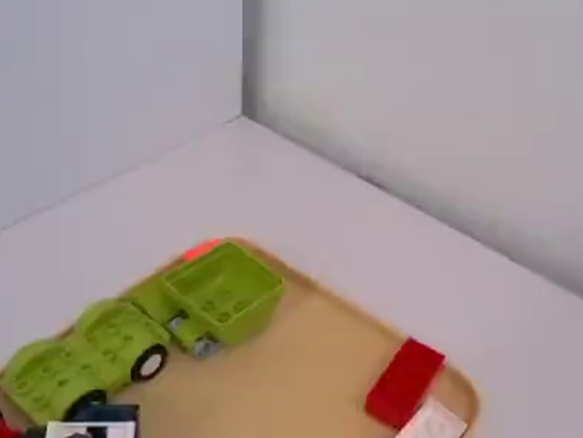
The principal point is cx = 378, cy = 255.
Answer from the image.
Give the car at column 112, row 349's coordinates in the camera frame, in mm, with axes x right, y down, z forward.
(-177, 62, 379)
